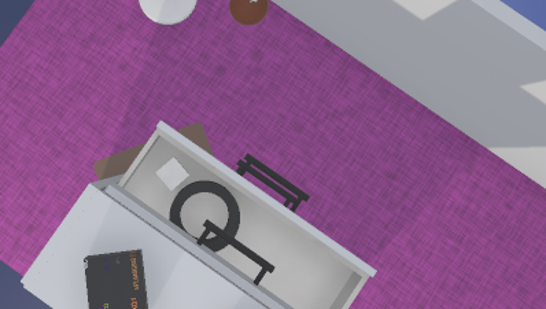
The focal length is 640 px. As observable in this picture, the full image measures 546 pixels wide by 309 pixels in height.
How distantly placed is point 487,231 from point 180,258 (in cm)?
73.9

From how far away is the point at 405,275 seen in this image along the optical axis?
133.1 cm

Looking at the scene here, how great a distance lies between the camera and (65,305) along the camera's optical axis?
838mm

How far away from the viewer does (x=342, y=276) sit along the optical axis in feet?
3.43

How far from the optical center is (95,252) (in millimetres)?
842

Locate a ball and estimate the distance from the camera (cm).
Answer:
(248,8), 102.7 cm

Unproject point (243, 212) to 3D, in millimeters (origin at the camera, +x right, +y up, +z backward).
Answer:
(-47, -91, -1027)

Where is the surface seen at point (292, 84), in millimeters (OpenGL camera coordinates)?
(40, 142, -1304)

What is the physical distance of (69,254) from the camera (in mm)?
838

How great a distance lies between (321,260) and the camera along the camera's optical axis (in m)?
1.04

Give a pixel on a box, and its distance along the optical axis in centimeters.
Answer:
[115,287], 81.8 centimeters

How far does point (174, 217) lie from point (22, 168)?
0.45 m

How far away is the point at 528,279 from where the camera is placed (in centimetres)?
135.9

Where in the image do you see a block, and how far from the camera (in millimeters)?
(172, 173), 978 millimeters

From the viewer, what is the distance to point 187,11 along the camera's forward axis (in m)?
1.26
